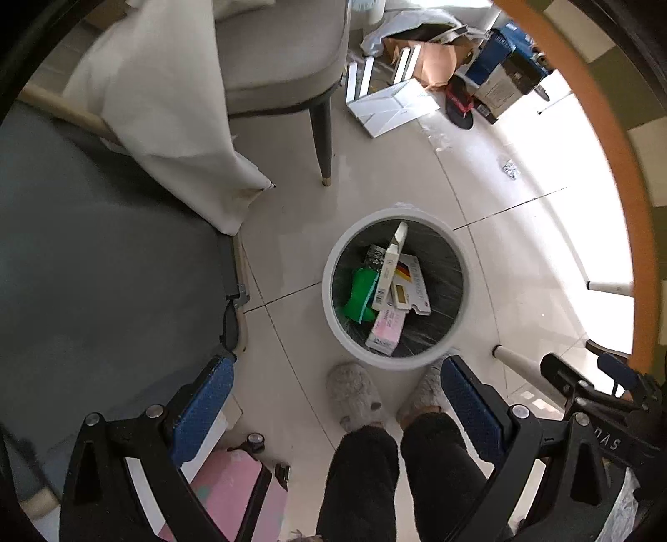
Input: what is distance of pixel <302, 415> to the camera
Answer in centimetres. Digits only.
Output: 65.6
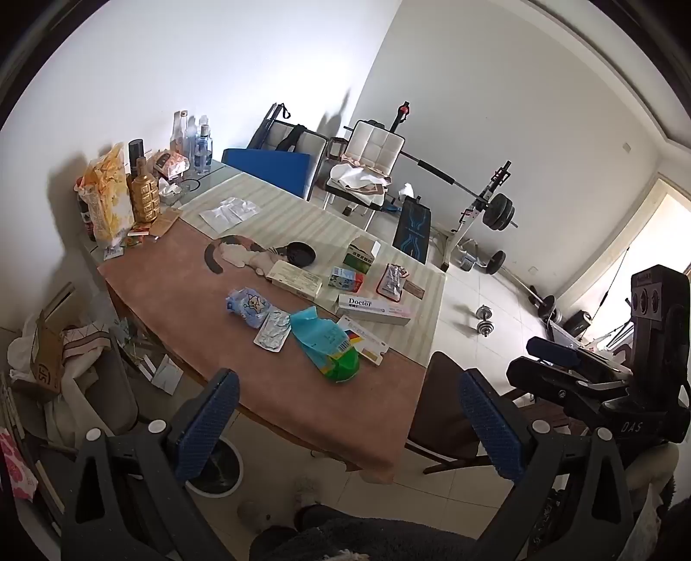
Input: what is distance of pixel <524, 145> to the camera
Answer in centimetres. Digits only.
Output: 176.5
